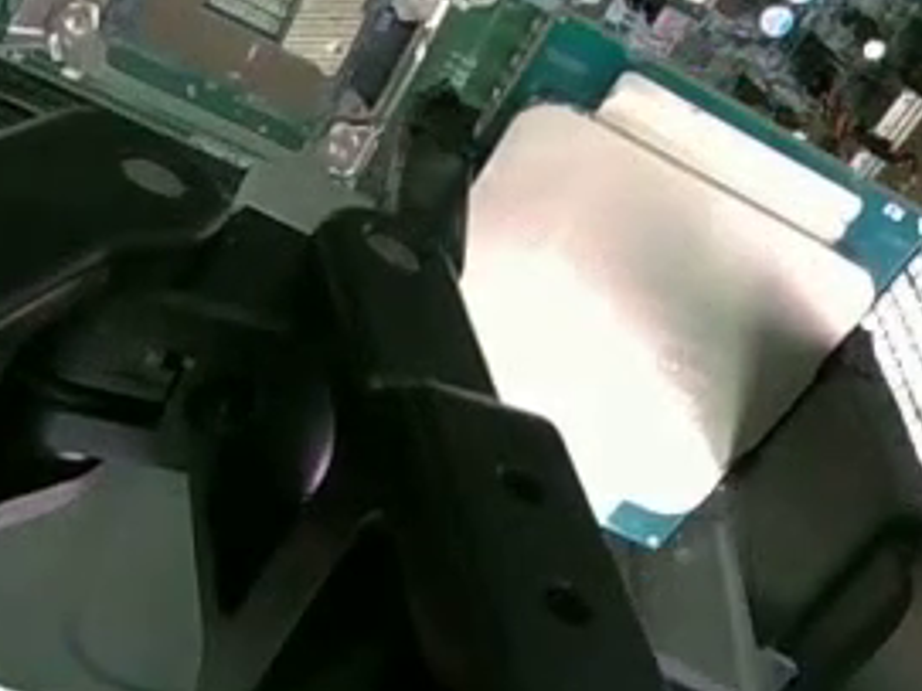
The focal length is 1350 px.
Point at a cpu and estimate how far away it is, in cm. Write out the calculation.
Pixel: (671, 291)
Edge pixels: (490, 156), (786, 406)
Apparent span = √((786 − 490)² + (406 − 156)²) = 387 px
True span ≈ 4.3 cm
Depth = focal length × true span ÷ apparent span = 1350 × 4.3 ÷ 387 = 15.0 cm
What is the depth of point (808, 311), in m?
0.149
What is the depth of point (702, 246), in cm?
14.7
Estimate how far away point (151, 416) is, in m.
0.110
